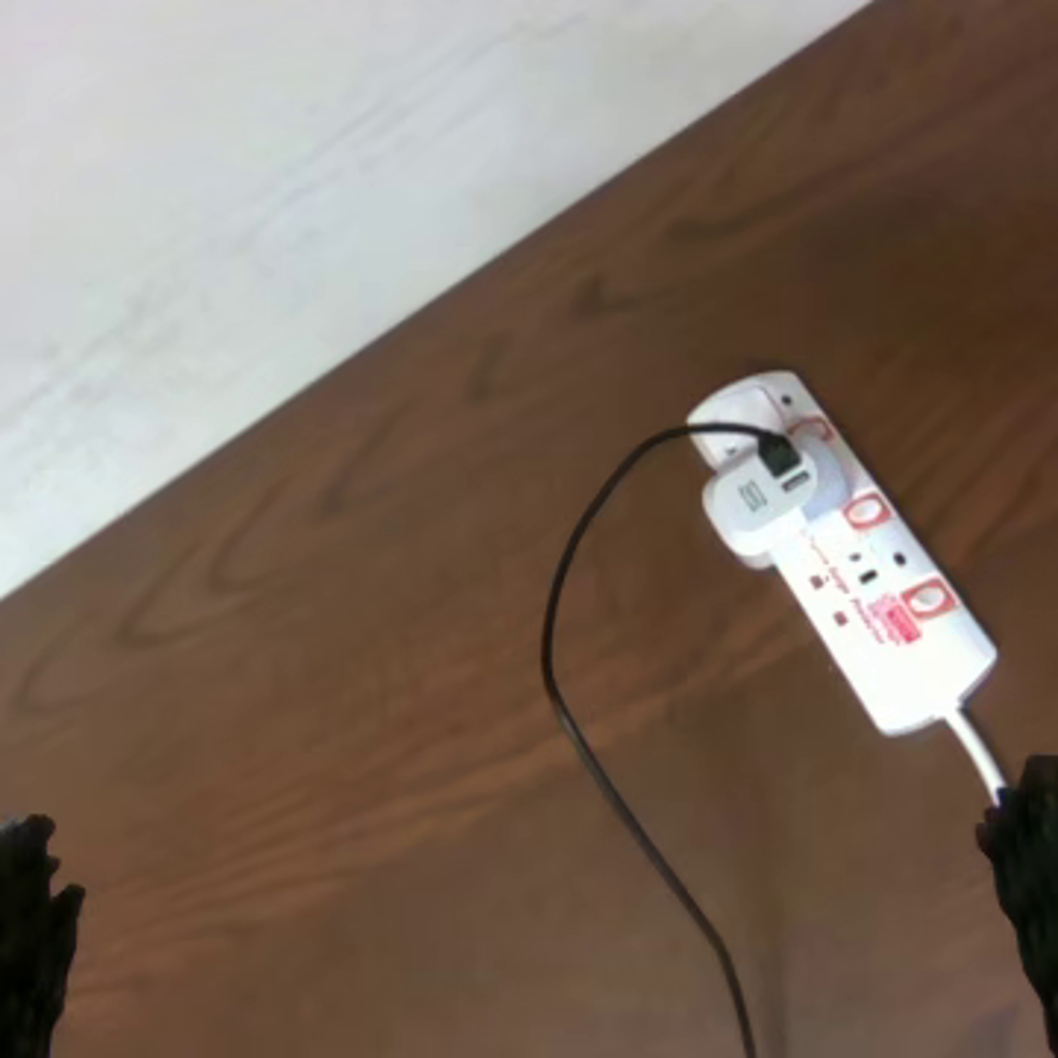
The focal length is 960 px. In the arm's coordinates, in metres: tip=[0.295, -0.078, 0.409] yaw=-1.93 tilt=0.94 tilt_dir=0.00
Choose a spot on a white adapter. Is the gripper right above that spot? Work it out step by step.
White adapter: at (803, 515)
Spot straight below the gripper: (886, 945)
Offset right in the image ≈ -0.004 m
Offset up in the image ≈ 0.194 m
Image right, in the arm's axes = (cos(yaw), sin(yaw)) = (cos(-1.93), sin(-1.93)) = (-0.352, -0.936)
Image up, in the arm's axes = (-sin(yaw), cos(yaw)) = (0.936, -0.352)
Move = offset right × image right + offset up × image up = -0.004 × (-0.352, -0.936) + 0.194 × (0.936, -0.352) = (0.183, -0.065) m
Goal = tip + move = (0.295, -0.078) + (0.183, -0.065) = (0.478, -0.143) m
Distance to move = √(0.183² + (-0.065)²) = 0.194 m
Lined up (within 0.02 m)? 0.194 ≥ 0.02, so no
